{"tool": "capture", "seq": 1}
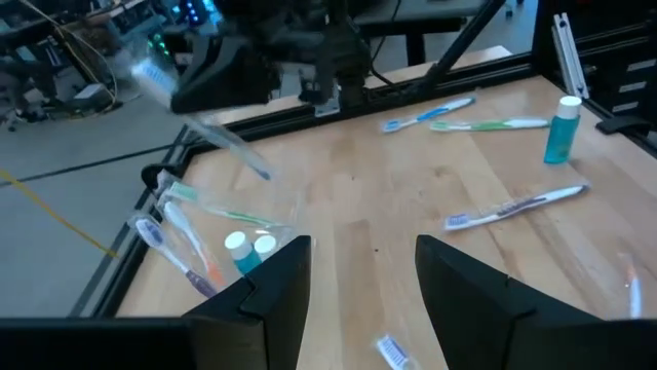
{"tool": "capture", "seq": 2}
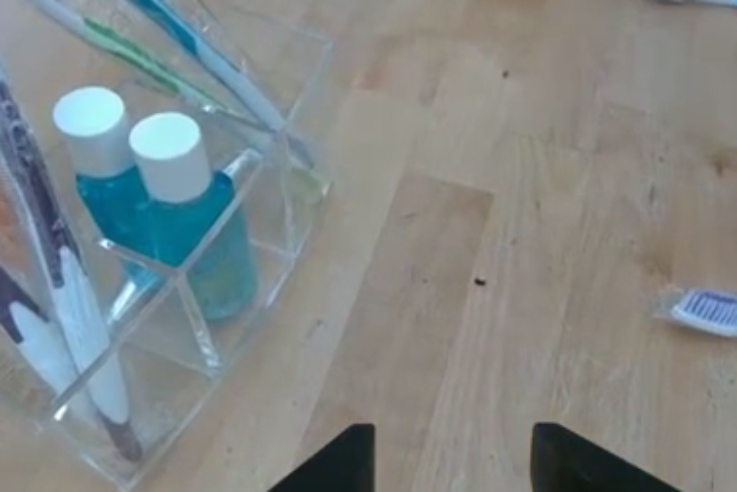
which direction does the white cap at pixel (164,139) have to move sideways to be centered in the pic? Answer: right
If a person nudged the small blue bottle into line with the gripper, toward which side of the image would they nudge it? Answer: right
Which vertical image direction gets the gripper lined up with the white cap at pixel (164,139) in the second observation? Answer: up
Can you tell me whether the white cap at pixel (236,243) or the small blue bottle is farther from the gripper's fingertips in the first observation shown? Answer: small blue bottle
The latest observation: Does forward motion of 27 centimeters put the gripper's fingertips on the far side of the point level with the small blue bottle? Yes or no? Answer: Yes
